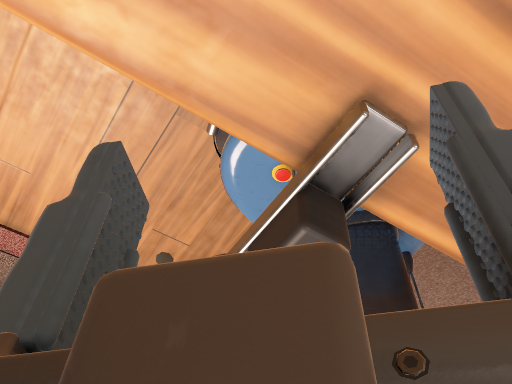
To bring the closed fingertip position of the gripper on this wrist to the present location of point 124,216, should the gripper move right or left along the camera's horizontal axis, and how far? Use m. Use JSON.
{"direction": "left", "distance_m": 0.046}

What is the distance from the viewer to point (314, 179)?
43.1cm

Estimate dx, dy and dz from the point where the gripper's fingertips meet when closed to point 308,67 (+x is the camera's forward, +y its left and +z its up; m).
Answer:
(0.220, -0.034, 0.083)

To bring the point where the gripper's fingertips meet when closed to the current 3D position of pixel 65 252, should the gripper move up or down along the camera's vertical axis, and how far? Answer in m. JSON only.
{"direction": "down", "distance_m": 0.028}

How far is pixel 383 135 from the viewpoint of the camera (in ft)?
1.319

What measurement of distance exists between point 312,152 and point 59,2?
227mm

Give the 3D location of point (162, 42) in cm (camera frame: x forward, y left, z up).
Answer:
(36.7, 7.0, 11.2)

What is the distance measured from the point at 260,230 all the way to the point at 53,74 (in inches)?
38.99

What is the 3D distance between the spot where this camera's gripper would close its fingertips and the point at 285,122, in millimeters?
255

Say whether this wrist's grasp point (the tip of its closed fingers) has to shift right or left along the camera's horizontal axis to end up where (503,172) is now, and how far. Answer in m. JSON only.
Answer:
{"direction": "right", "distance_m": 0.047}

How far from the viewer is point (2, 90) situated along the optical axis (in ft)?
4.118

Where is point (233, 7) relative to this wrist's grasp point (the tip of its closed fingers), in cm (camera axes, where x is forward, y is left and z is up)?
(19.3, 2.3, 11.9)

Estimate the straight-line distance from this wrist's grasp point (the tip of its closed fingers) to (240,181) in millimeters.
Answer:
928

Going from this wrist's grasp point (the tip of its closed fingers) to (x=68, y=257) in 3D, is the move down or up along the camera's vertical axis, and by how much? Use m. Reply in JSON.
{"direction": "down", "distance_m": 0.029}

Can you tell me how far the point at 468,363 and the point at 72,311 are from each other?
3.38 inches

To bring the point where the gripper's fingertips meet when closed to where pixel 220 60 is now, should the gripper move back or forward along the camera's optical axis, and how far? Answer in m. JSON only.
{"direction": "forward", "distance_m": 0.217}

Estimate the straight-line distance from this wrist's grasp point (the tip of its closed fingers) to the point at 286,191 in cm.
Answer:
26.8

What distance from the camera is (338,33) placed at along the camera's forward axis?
36.1 centimetres

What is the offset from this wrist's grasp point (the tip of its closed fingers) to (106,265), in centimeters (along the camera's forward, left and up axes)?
(-2.4, 4.7, -3.3)

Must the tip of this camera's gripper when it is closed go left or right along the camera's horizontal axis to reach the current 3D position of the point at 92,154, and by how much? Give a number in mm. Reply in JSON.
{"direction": "left", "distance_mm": 57}
